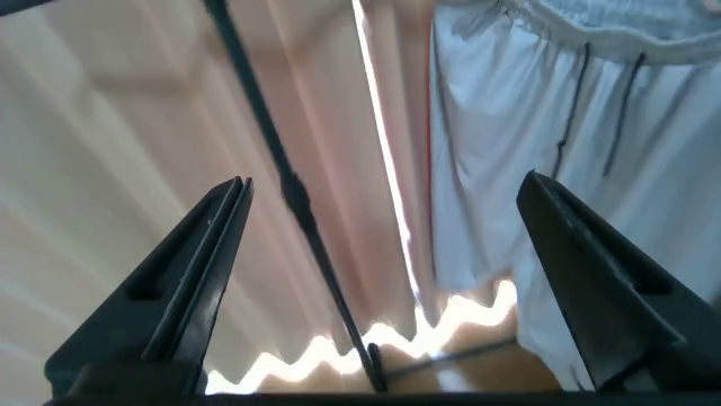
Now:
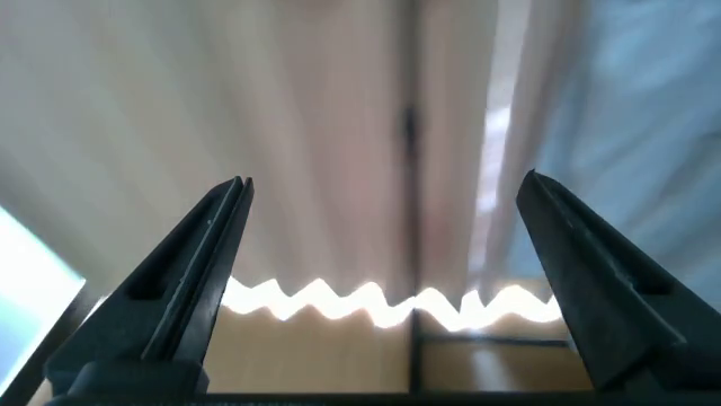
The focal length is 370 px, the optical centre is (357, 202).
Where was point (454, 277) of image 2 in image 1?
[398, 305]
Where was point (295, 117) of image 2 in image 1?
[184, 204]
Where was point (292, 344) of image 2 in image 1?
out of view
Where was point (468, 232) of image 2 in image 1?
[394, 265]
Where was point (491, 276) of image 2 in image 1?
[430, 298]
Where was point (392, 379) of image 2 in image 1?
out of view
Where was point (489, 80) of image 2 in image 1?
[362, 127]
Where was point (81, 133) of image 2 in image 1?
out of view
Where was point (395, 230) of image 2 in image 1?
[324, 282]
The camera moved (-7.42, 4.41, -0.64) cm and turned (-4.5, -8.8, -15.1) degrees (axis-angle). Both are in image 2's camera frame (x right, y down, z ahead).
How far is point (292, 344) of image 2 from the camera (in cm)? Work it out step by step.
Same point in image 1: out of view, so can't triangulate
Estimated depth ≈ 117.4 cm
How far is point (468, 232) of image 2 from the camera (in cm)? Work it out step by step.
Same point in image 1: (394, 265)
Lens distortion: small
With the camera's turn undone = (394, 265) rotated by (4.5, 8.8, 15.1) degrees = (437, 252)
Shift in x = 437 - 468 = -31 px
Pixels from centre = 437 - 357 = 80 px
Depth = (focal length · move right - pixels from centre · move ahead) / shift = (370 · (-7.42) - 80 · (-0.64)) / (-31) = (-2745.4 - (-51.2)) / (-31) = -2694.2 / (-31) = 86.9 cm
